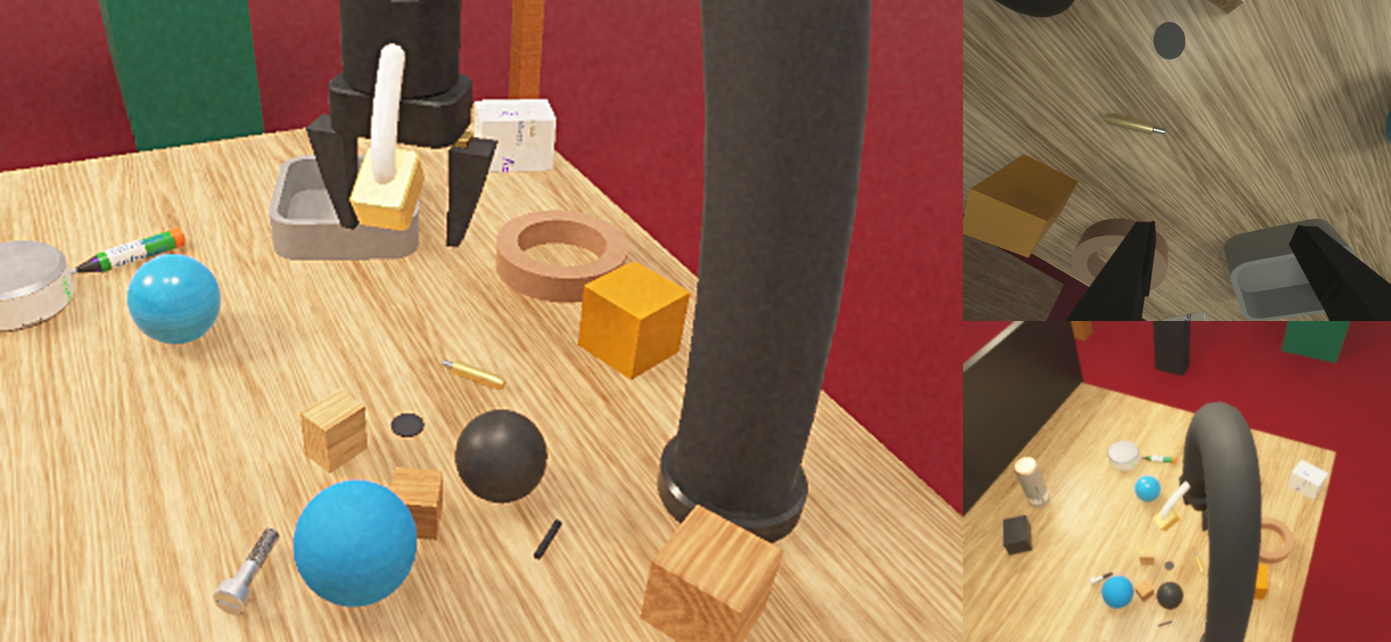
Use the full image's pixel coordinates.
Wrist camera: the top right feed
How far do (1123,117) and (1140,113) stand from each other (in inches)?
0.61

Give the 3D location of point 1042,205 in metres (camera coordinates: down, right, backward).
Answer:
(0.036, -0.110, -0.161)

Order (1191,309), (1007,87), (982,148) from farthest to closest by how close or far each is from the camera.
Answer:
(1191,309), (982,148), (1007,87)

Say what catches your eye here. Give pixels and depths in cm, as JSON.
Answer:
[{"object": "tray", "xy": [1273, 278], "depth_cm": 27.4}, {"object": "cube", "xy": [1017, 205], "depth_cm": 15.0}, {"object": "plug", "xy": [1132, 124], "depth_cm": 16.1}, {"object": "coin", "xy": [1169, 40], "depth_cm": 14.0}]

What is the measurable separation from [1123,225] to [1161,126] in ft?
0.39

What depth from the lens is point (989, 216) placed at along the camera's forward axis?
0.15 metres

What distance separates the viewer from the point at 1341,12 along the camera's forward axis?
133mm

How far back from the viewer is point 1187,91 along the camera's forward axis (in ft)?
0.52

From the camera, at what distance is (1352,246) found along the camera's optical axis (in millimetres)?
245

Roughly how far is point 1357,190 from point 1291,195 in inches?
2.60

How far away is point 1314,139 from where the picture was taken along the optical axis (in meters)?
0.18

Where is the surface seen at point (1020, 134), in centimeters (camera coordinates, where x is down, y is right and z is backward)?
(-2.4, -14.1, -17.7)

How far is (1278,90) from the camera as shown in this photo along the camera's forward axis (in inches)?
6.20

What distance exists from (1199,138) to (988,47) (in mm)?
175

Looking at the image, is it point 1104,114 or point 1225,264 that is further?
point 1225,264

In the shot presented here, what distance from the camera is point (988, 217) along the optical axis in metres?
0.15

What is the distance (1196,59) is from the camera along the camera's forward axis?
148mm

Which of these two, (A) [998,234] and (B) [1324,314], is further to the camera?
(B) [1324,314]
